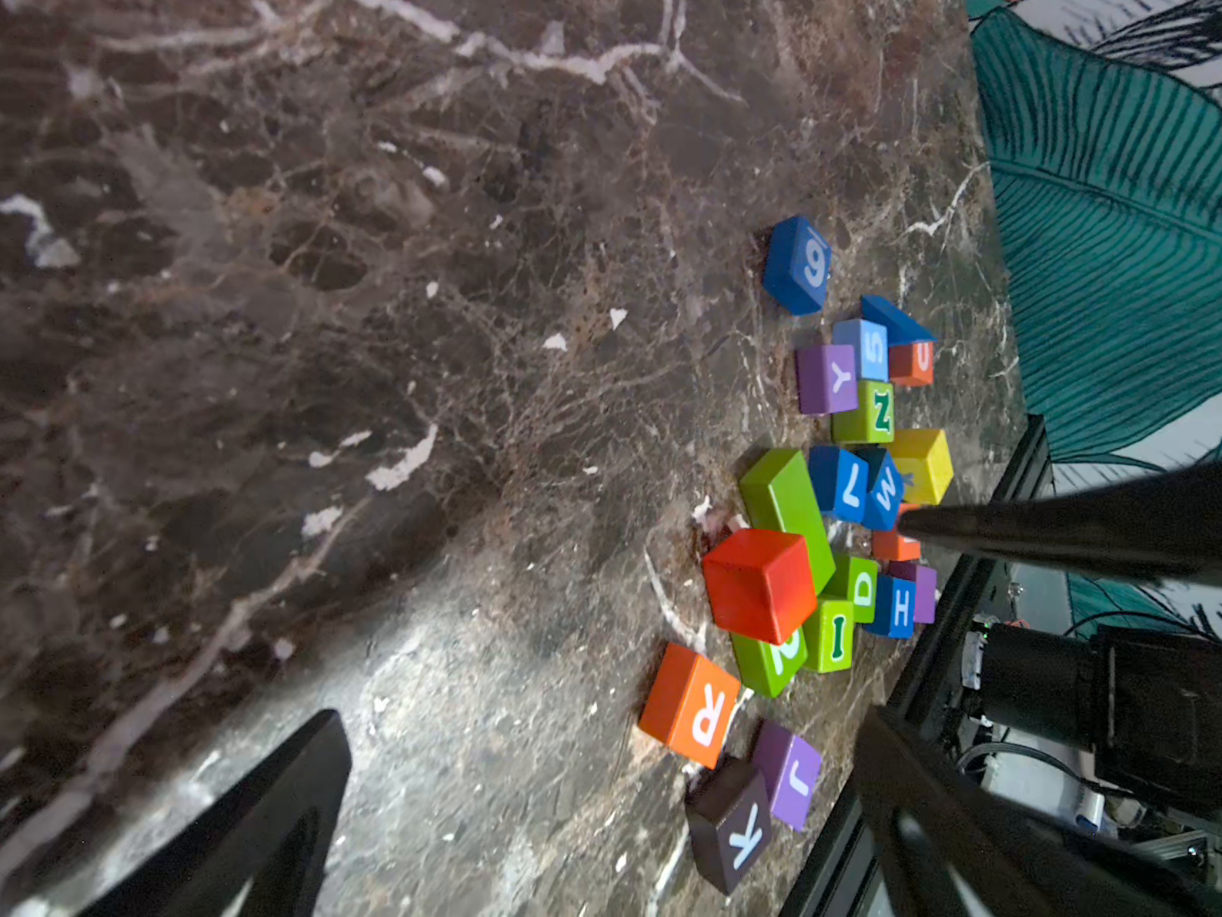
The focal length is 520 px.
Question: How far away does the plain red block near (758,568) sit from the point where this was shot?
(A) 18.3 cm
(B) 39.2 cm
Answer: (A) 18.3 cm

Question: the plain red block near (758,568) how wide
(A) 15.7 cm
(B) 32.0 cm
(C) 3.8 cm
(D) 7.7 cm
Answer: (C) 3.8 cm

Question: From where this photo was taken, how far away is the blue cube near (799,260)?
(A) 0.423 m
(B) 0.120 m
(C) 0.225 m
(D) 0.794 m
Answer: (C) 0.225 m

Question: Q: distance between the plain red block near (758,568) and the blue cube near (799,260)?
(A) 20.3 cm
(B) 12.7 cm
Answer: (B) 12.7 cm

